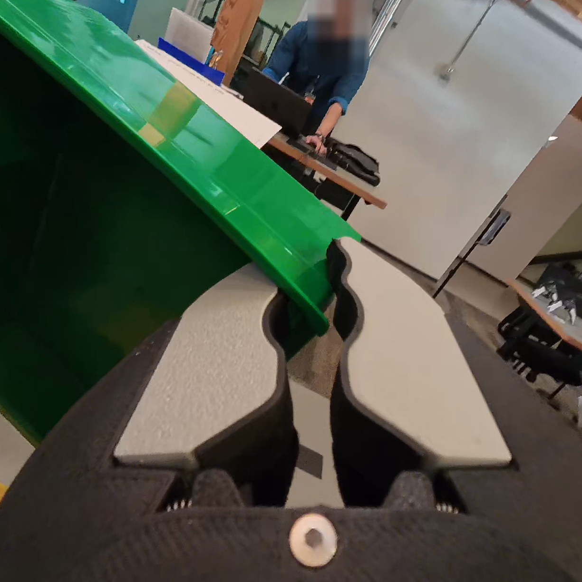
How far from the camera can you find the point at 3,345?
0.937 ft

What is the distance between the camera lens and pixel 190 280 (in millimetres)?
221

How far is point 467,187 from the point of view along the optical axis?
440.7 cm

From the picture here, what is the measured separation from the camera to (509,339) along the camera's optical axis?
2.26 meters

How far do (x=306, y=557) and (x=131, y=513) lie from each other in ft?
0.09

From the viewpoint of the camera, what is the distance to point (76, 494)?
0.06 m

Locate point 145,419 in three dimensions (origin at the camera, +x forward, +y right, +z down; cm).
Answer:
(7.1, -2.6, 2.3)

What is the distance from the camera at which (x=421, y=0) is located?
3.72 m

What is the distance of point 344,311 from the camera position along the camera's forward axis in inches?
3.93

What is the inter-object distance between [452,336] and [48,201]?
260 millimetres

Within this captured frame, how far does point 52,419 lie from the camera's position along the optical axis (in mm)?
269

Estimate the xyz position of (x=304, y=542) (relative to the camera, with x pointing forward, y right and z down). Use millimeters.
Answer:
(53, 2, 34)

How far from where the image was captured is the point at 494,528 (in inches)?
2.13

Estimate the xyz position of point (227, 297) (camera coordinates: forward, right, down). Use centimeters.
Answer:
(10.0, -1.6, 0.1)
